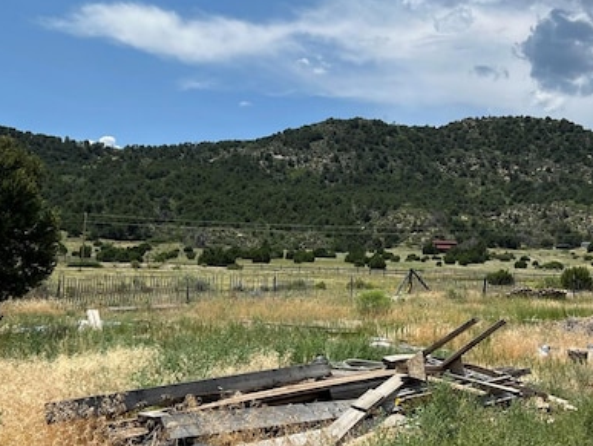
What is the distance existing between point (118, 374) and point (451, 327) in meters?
12.4

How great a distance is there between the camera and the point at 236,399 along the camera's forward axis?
9.51m

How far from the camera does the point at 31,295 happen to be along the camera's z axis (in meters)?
34.1

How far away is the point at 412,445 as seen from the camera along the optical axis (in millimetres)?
7111

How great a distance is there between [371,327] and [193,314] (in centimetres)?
658

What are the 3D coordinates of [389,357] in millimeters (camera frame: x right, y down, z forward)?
(1594, 2302, 11347)

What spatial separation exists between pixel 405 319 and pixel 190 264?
48.3 metres

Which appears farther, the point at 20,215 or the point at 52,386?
the point at 20,215

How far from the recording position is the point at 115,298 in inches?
1307

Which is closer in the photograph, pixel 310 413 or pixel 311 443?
pixel 311 443

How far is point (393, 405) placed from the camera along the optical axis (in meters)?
9.80

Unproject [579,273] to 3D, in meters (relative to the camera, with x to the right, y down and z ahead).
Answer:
(20.15, 3.60, 46.35)

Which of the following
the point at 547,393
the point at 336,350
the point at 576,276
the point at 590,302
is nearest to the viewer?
the point at 547,393

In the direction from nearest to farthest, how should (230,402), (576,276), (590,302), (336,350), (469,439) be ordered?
1. (469,439)
2. (230,402)
3. (336,350)
4. (590,302)
5. (576,276)

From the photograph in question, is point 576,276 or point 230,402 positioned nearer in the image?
point 230,402

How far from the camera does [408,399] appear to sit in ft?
33.5

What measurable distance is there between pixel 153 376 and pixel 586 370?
8.93m

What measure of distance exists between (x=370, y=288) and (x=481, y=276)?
62.0ft

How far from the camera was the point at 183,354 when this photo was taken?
13307mm

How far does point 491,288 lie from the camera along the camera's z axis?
141 ft

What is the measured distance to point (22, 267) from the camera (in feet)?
66.2

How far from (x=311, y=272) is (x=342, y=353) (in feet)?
149

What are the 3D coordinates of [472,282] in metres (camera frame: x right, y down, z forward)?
(13.24, 4.51, 49.66)
